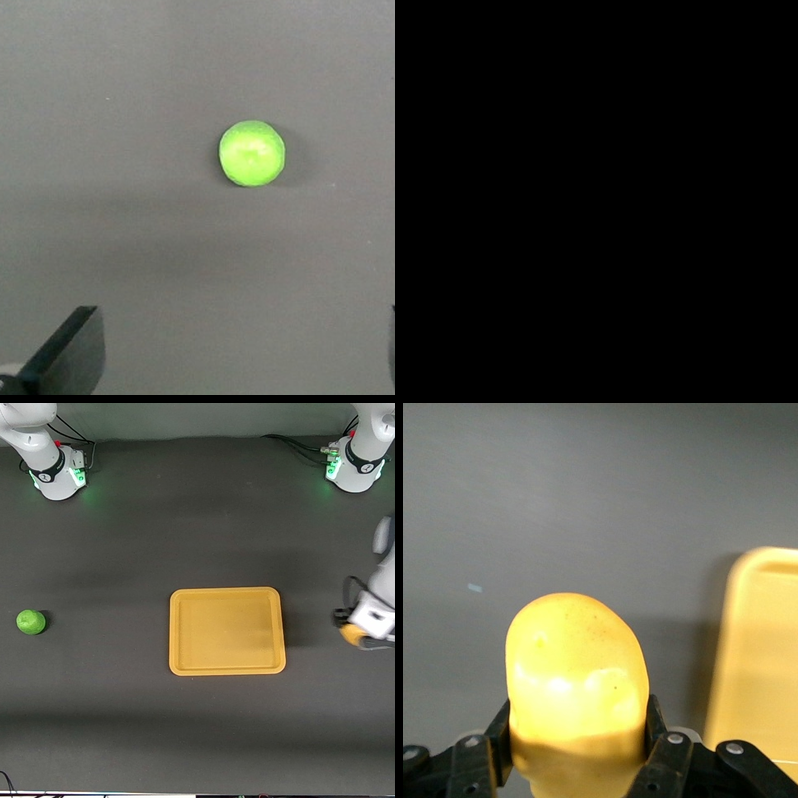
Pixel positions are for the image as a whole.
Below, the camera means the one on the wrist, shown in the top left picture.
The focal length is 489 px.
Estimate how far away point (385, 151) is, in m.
0.589
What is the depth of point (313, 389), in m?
0.650
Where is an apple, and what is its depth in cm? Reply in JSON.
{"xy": [252, 155], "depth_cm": 51.5}
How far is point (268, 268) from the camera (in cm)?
61.9
